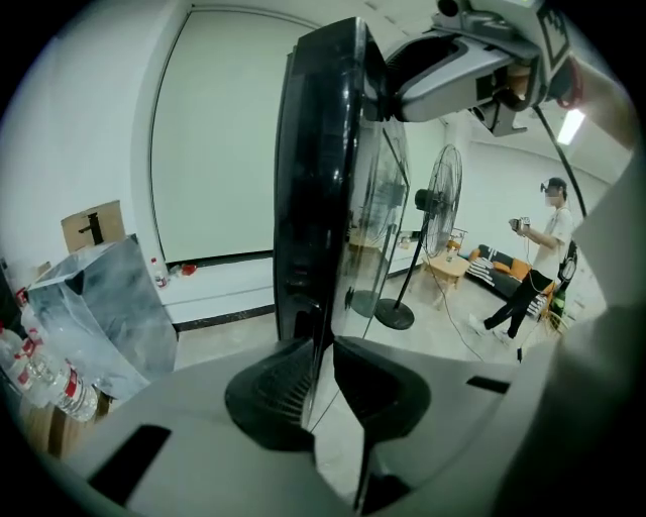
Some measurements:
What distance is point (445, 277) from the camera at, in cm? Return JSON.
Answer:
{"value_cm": 135.0}
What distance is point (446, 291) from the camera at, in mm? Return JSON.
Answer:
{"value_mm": 1432}
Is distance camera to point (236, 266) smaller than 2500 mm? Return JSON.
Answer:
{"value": true}
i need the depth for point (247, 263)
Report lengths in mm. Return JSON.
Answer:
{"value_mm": 1212}
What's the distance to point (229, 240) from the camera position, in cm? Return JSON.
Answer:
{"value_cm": 103.6}
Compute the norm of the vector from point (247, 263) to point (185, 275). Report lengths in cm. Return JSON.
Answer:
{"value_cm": 51.0}
